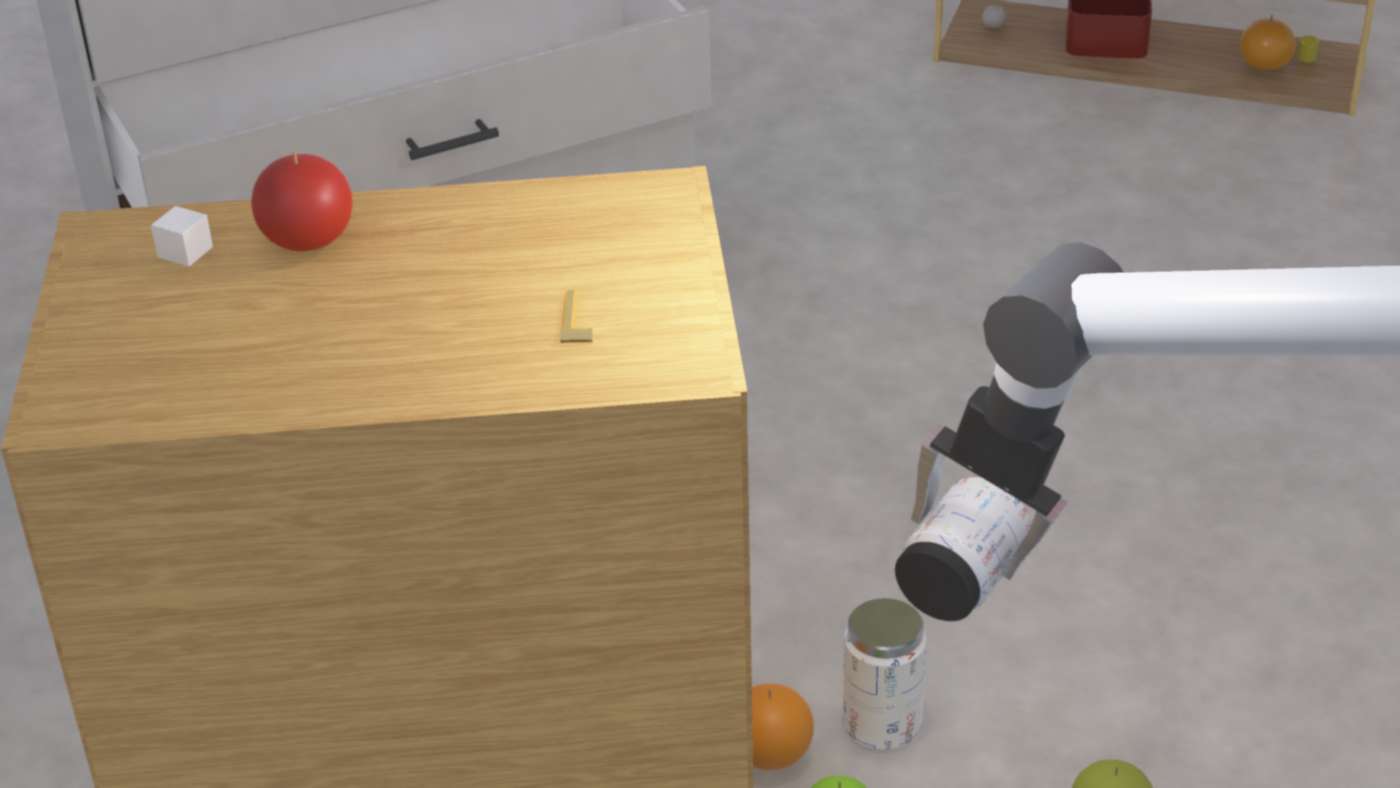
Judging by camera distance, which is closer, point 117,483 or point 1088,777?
point 117,483

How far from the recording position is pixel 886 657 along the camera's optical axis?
2078mm

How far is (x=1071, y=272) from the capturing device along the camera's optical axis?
161.6 cm

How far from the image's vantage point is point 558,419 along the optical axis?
1.51 m

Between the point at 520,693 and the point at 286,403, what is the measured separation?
0.30m

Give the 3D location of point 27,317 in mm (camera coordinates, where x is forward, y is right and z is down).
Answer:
(2779, -841, -96)

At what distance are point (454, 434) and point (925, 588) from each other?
1.587ft

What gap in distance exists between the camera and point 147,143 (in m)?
2.52

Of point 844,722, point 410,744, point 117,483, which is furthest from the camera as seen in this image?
point 844,722

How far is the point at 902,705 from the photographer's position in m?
2.12

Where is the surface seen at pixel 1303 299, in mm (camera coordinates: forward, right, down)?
(1476, 401, -63)

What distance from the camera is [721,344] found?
5.122ft

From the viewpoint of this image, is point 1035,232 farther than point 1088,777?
Yes

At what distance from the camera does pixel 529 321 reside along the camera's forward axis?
1.59 metres

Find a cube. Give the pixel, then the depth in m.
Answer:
(182, 236), 1.641 m

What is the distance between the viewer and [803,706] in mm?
2115

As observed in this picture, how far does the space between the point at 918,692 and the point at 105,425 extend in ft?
2.98

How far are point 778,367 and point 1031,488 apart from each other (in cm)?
93.7
